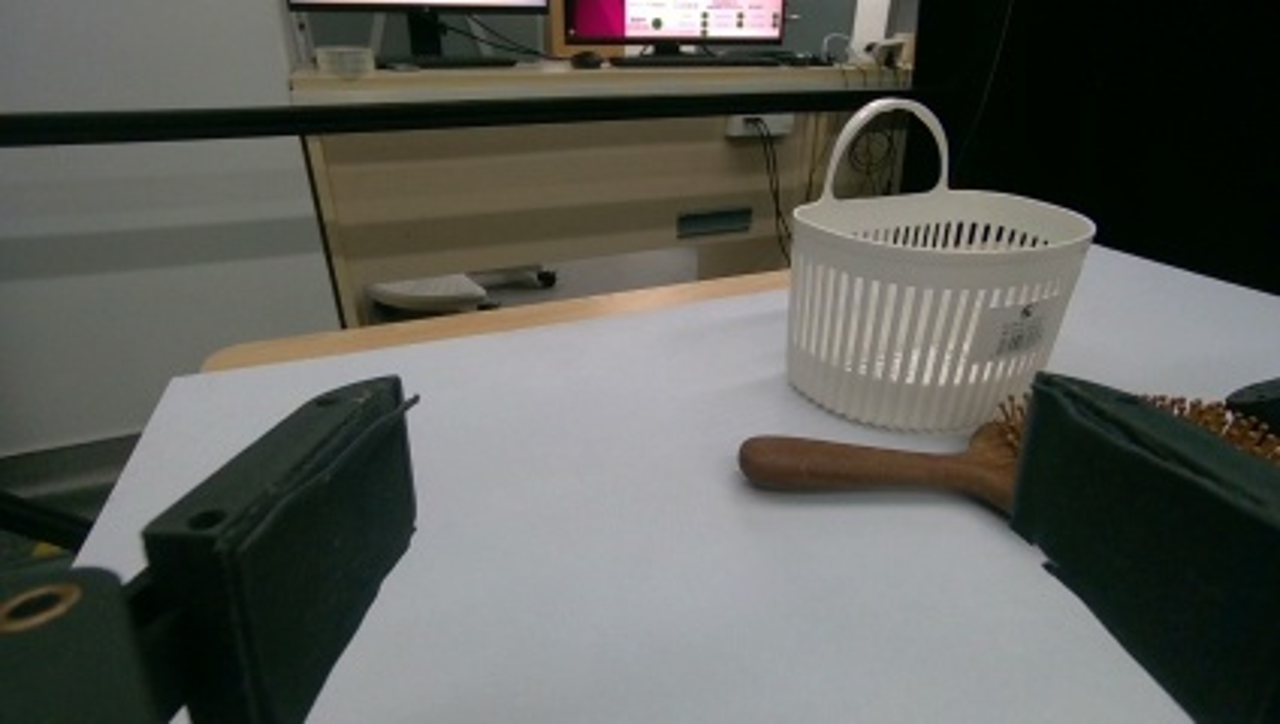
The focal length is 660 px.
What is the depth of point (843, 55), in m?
1.874
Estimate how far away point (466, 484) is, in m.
0.302
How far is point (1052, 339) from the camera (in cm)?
34.0
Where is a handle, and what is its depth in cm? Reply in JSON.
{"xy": [892, 104], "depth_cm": 36.4}
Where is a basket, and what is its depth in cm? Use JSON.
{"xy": [934, 273], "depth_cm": 29.7}
